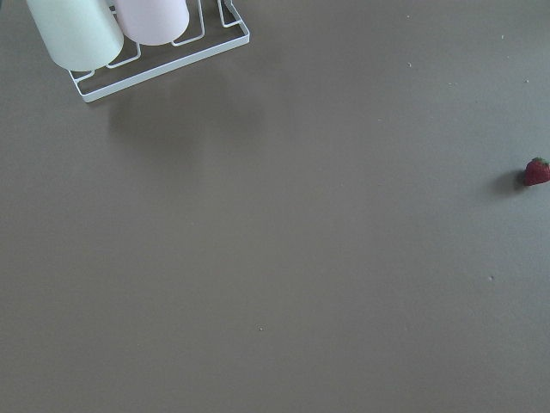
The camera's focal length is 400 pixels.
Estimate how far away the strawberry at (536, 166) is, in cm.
50.8
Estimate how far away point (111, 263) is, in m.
0.436
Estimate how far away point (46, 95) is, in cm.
49.2
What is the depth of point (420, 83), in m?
0.555
